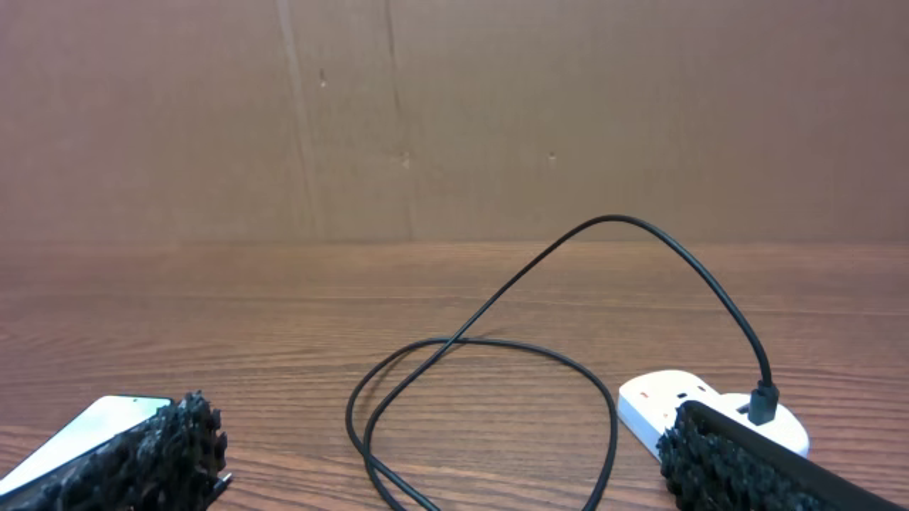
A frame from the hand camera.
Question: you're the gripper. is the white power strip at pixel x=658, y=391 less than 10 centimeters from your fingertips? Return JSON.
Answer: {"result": false}

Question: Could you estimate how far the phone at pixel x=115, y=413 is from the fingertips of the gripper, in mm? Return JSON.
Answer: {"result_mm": 389}

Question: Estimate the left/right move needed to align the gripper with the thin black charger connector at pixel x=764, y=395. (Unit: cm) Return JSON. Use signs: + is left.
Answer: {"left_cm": -16.0}

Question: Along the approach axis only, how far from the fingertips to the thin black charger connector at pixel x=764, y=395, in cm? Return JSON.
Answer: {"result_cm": 11.2}

